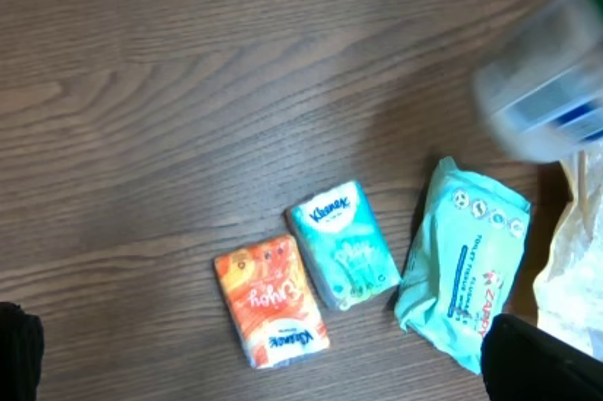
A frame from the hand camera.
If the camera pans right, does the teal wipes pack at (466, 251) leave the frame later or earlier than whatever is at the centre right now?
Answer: Later
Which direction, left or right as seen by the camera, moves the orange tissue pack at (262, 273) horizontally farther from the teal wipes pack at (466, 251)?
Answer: Left
